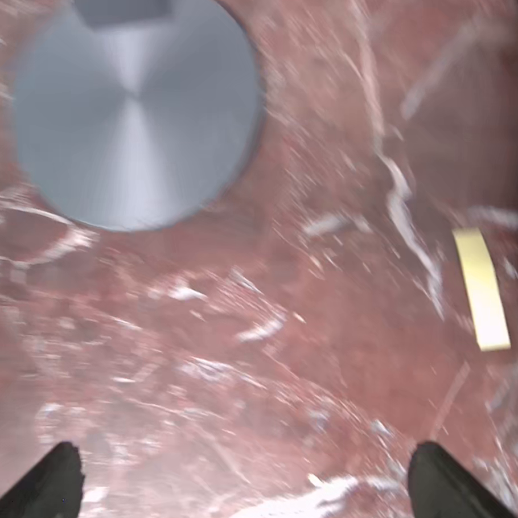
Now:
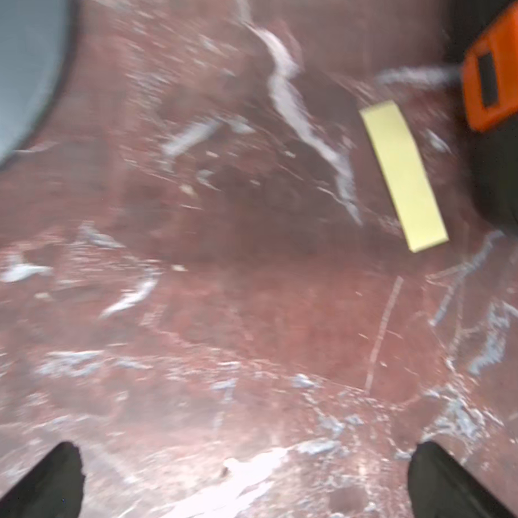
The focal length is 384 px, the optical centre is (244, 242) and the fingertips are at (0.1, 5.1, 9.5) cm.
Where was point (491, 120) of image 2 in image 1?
out of view
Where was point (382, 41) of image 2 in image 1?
[476, 187]
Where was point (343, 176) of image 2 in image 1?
[434, 278]
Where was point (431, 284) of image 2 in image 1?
[491, 376]
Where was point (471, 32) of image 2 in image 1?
out of view
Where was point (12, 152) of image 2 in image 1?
[198, 208]
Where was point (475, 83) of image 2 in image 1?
out of view
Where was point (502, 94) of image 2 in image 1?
out of view
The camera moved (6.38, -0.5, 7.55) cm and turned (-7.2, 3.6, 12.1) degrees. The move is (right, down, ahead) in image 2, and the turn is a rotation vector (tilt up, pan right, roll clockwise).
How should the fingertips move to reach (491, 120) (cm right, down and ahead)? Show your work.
Match in image 1: out of view, so can't triangulate
Depth by eye ≈ 17.7 cm
Right of the camera ≈ 11.4 cm
Down from the camera ≈ -5.2 cm
From the fingertips = (right, down, depth) − fingertips = (11.4, -5.2, 17.7) − (0.1, 5.1, 9.5) = (11.3, -10.3, 8.2) cm
Would closing now pinch that exact spot? no
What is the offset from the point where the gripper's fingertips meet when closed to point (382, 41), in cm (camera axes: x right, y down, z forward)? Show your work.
Match in image 1: (476, 187)
Lens distortion: small, but non-square pixels can throw off triangulation
Depth by eye ≈ 21.1 cm
Right of the camera ≈ 7.6 cm
Down from the camera ≈ -10.3 cm
From the fingertips = (right, down, depth) − fingertips = (7.6, -10.3, 21.1) − (0.1, 5.1, 9.5) = (7.5, -15.4, 11.6) cm
Would closing now pinch that exact spot? no
